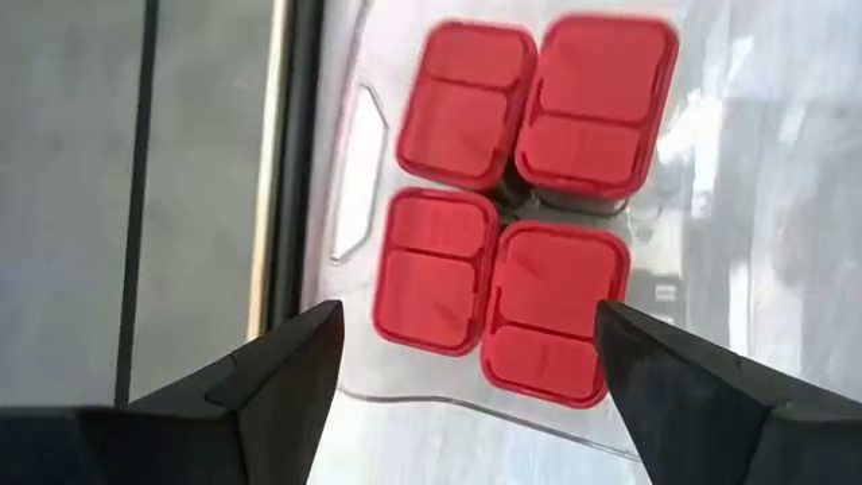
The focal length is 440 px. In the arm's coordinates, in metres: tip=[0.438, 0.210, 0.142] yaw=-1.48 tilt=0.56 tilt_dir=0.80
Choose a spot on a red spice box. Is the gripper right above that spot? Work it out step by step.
Red spice box: at (560, 268)
Going straight down, the gripper lands at: (521, 306)
Offset right in the picture ≈ 0.015 m
Offset up in the picture ≈ 0.014 m
Picture right, in the arm's axes = (cos(yaw), sin(yaw)) = (cos(-1.48), sin(-1.48)) = (0.091, -0.996)
Picture up, in the arm's axes = (-sin(yaw), cos(yaw)) = (0.996, 0.091)
Move = offset right · picture right + offset up · picture up = 0.015 · (0.091, -0.996) + 0.014 · (0.996, 0.091) = (0.015, -0.014) m
New position = tip + move = (0.438, 0.210) + (0.015, -0.014) = (0.453, 0.196) m
Distance to move = √(0.015² + (-0.014)²) = 0.021 m
Lined up (within 0.02 m)? 0.021 ≥ 0.02, so no
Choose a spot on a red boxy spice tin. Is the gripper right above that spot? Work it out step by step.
Red boxy spice tin: at (441, 222)
Going straight down, the gripper lands at: (521, 306)
Offset right in the picture ≈ -0.030 m
Offset up in the picture ≈ 0.033 m
Picture right, in the arm's axes = (cos(yaw), sin(yaw)) = (cos(-1.48), sin(-1.48)) = (0.091, -0.996)
Picture up, in the arm's axes = (-sin(yaw), cos(yaw)) = (0.996, 0.091)
Move = offset right · picture right + offset up · picture up = -0.030 · (0.091, -0.996) + 0.033 · (0.996, 0.091) = (0.030, 0.033) m
New position = tip + move = (0.438, 0.210) + (0.030, 0.033) = (0.468, 0.243) m
Distance to move = √(0.030² + 0.033²) = 0.045 m
Lined up (within 0.02 m)? 0.045 ≥ 0.02, so no
